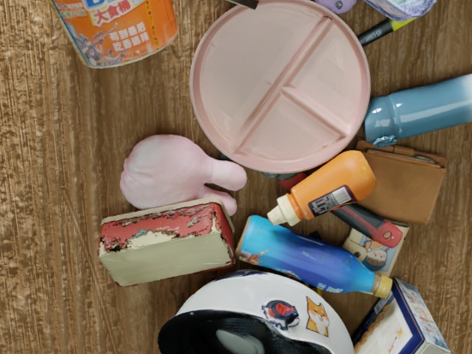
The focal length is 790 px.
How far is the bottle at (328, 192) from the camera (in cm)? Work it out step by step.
Edge pixels: (271, 223), (367, 160)
Physical span ≈ 15.0 cm
Span in pixels = √((367 − 271)² + (223 − 160)²) = 115 px
Depth = focal length × physical span ÷ span in pixels = 790 × 15.0 ÷ 115 = 103.0 cm
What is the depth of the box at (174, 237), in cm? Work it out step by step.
Edge pixels: (98, 256), (232, 229)
Physical span ≈ 18.0 cm
Span in pixels = √((232 − 98)² + (256 − 229)²) = 137 px
Depth = focal length × physical span ÷ span in pixels = 790 × 18.0 ÷ 137 = 103.8 cm
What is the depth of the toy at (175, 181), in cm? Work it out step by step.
Edge pixels: (122, 169), (247, 180)
Physical span ≈ 16.5 cm
Span in pixels = √((247 − 122)² + (180 − 169)²) = 125 px
Depth = focal length × physical span ÷ span in pixels = 790 × 16.5 ÷ 125 = 104.3 cm
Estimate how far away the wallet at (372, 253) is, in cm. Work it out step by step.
Edge pixels: (402, 223), (375, 272)
Physical span ≈ 8.0 cm
Span in pixels = √((402 − 375)² + (272 − 223)²) = 56 px
Depth = focal length × physical span ÷ span in pixels = 790 × 8.0 ÷ 56 = 112.9 cm
